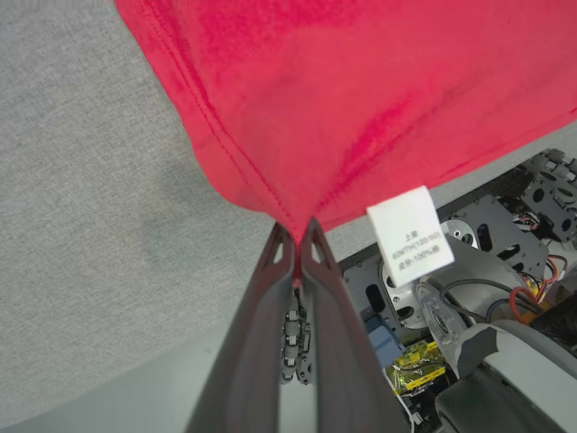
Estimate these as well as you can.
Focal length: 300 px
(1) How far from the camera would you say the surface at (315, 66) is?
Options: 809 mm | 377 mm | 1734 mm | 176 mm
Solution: 176 mm
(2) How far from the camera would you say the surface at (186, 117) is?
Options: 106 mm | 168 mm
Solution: 168 mm
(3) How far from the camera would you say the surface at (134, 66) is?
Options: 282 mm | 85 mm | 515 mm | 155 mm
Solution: 155 mm
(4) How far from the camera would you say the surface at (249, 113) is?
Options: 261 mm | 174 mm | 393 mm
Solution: 174 mm
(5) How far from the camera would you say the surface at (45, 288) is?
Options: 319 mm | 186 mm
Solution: 186 mm
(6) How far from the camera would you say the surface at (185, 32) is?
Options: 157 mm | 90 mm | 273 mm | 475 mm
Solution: 157 mm
